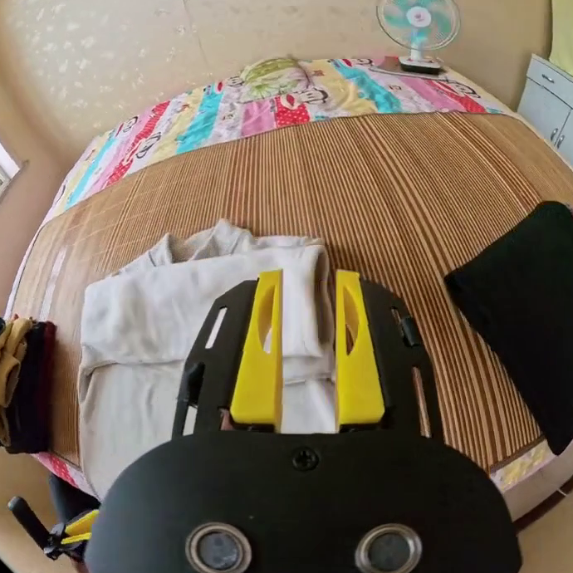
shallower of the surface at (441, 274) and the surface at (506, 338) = The surface at (506, 338).
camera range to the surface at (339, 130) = 22 inches.
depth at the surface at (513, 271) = 11 inches.
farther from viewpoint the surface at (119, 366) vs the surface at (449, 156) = The surface at (449, 156).
